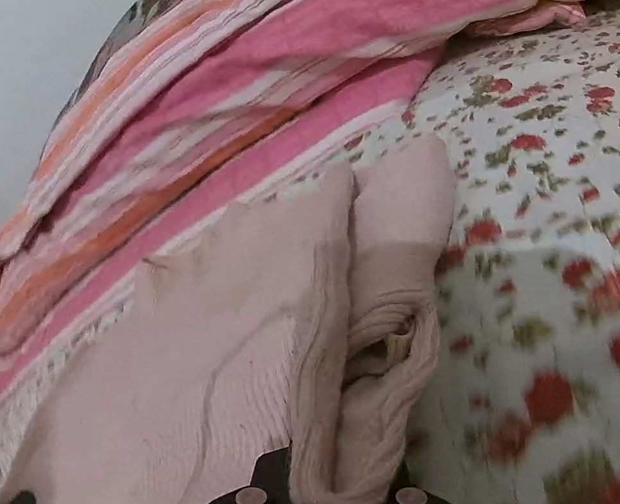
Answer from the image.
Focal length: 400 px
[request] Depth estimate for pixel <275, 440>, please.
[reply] 14.2 cm
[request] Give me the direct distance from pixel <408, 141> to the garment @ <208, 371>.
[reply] 21.5 cm
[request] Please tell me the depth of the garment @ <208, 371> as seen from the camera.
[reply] 18.1 cm
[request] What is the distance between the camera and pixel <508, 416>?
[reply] 10.5 cm
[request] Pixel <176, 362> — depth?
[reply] 20.7 cm
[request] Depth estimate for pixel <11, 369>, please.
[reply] 66.4 cm
